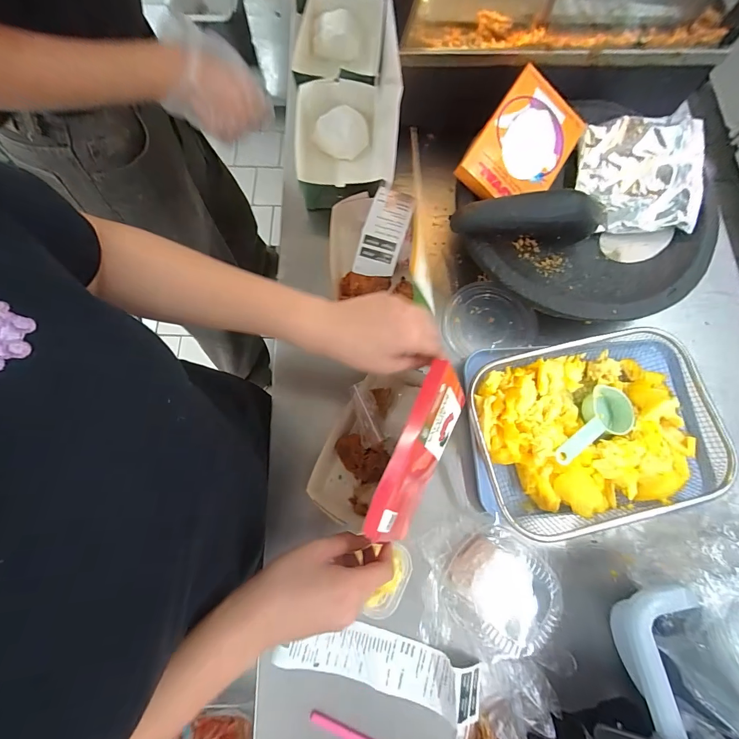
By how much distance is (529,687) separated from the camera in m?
0.390

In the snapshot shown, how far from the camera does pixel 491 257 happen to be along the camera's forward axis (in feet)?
1.497

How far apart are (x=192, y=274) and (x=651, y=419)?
55.0cm

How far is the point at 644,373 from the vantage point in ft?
1.559

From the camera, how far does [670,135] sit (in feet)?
1.570

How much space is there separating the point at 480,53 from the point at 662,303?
1.345 feet

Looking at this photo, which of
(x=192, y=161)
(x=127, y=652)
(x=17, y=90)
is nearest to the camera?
(x=127, y=652)

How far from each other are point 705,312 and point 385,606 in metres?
0.603

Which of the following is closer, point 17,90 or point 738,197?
point 17,90

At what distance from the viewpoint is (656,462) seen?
0.439 m

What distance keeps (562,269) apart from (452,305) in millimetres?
153

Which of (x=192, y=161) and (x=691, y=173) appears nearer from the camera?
(x=691, y=173)

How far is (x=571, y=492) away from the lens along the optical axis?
42.5cm

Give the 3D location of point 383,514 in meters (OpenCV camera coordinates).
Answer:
(0.012, 0.125, 0.304)

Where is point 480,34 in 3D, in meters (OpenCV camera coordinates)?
(0.149, -0.452, 0.475)

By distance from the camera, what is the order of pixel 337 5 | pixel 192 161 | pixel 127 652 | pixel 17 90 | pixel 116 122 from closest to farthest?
pixel 127 652 < pixel 17 90 < pixel 116 122 < pixel 337 5 < pixel 192 161

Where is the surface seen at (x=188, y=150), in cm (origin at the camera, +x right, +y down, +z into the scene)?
(-36.8, -44.6, 71.9)

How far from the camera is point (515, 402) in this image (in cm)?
43.2

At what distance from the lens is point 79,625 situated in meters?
0.229

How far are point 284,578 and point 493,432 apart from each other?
286 millimetres

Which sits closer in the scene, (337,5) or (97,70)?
(97,70)

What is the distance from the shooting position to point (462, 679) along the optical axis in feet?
1.249

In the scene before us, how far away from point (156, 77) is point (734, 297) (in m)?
0.845
